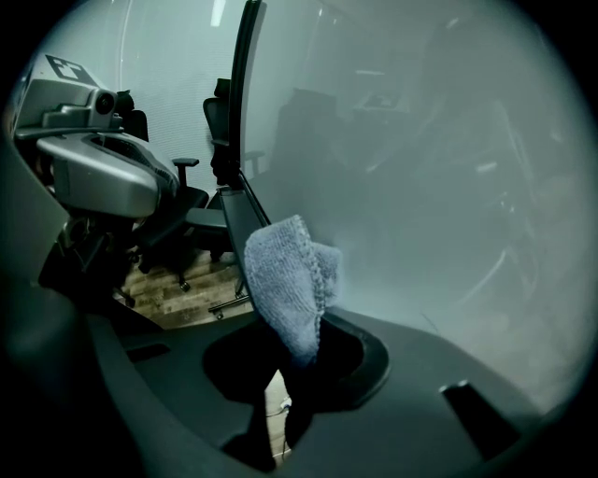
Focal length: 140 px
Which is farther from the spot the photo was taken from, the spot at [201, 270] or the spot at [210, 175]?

the spot at [210, 175]

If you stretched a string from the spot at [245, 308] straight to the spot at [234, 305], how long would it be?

6.6 cm

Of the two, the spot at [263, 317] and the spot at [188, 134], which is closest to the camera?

the spot at [263, 317]

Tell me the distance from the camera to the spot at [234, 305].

70.6 cm

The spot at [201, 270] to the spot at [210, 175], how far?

86.2 cm

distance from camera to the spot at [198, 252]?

85.1 cm

